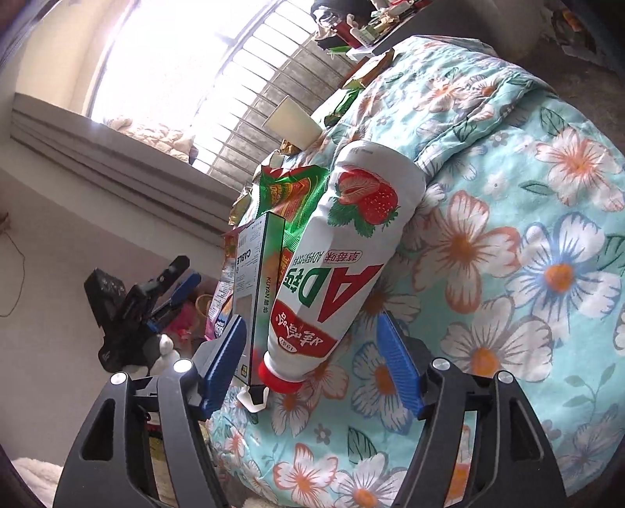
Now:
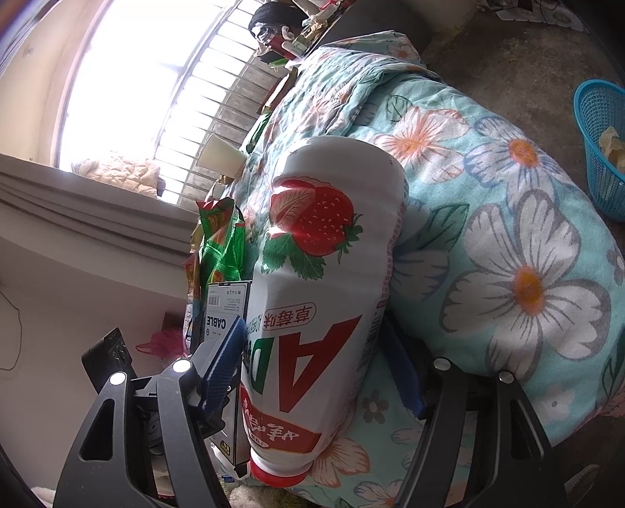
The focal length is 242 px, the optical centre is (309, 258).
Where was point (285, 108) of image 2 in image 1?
[388, 84]
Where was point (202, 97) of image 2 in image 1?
[250, 72]
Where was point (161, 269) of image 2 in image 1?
[182, 238]
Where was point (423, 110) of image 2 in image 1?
[580, 134]
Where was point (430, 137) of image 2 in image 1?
[594, 165]
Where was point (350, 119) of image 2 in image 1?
[501, 115]
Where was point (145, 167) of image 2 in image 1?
[181, 132]
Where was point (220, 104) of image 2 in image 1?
[267, 82]
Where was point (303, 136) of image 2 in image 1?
[432, 116]
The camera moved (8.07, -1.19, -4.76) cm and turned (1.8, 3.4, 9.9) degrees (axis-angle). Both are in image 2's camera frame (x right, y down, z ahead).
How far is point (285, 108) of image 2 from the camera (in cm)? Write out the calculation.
In image 1: (388, 84)
Lens distortion: too large to triangulate
Estimated depth: about 29.2 cm
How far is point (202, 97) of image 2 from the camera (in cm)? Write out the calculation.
In image 1: (250, 72)
Lens distortion: too large to triangulate
Estimated depth: about 166.5 cm
